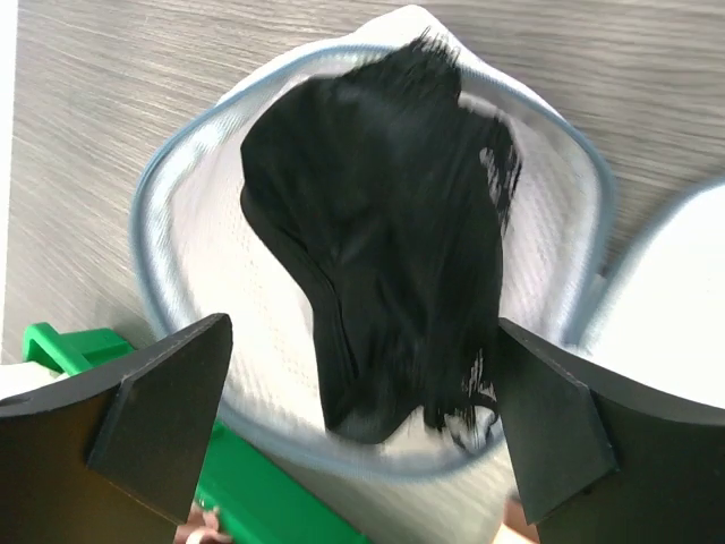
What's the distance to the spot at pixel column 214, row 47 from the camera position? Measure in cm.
~29.2 cm
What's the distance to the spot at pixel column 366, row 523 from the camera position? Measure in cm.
~26.9 cm
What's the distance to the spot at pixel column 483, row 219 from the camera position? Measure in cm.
~13.0 cm
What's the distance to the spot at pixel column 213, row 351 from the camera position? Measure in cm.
~13.0 cm
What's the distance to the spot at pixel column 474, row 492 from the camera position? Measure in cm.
~22.9 cm
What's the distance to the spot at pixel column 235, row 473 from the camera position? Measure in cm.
~27.3 cm
